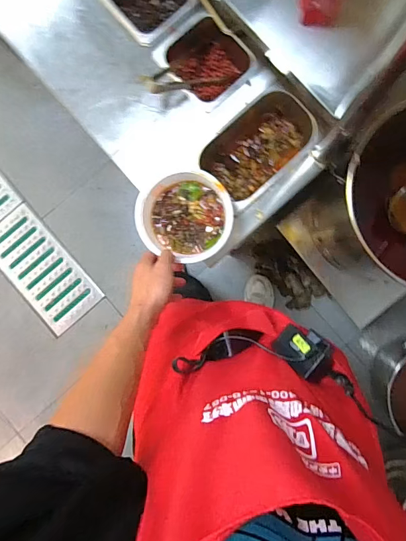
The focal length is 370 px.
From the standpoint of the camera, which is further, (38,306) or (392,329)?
(38,306)

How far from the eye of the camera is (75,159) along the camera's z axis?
4.929 ft

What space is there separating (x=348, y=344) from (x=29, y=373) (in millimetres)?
1228

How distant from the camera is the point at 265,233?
1402mm

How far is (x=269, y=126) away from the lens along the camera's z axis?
0.78 m

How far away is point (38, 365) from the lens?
1.56 m

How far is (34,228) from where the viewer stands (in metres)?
1.56

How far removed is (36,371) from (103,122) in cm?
114.4

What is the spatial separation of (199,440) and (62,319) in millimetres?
1311

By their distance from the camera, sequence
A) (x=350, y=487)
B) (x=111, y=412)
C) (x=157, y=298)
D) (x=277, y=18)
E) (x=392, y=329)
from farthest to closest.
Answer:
(x=392, y=329) → (x=277, y=18) → (x=157, y=298) → (x=111, y=412) → (x=350, y=487)

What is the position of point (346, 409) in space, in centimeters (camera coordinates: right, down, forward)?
(18.6, 17.7, 48.7)

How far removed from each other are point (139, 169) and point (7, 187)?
3.555ft

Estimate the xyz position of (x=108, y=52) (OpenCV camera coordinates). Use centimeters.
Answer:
(-18.8, -43.8, 73.0)

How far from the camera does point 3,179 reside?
1.58 m

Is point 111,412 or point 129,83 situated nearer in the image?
point 111,412

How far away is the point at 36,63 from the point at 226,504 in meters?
0.82

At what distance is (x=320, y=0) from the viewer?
460 millimetres

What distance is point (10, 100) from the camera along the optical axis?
4.910ft

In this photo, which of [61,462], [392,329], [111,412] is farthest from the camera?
[392,329]

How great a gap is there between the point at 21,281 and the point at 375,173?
135.2 centimetres

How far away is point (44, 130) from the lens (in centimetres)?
150.2

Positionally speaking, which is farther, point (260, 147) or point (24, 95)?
point (24, 95)

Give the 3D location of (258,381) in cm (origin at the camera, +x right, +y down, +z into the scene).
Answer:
(7.2, 13.8, 48.6)
